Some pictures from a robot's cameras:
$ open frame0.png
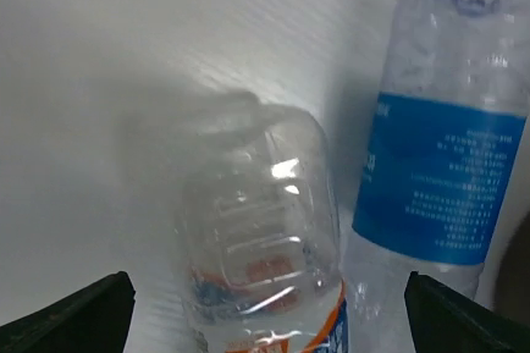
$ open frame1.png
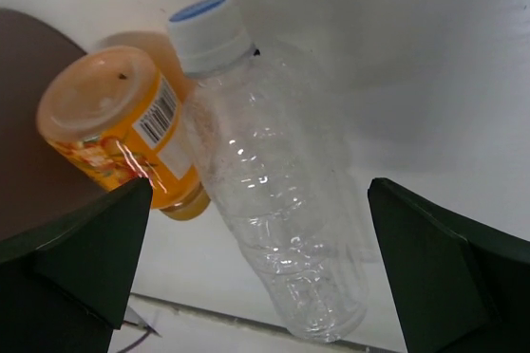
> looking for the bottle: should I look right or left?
left
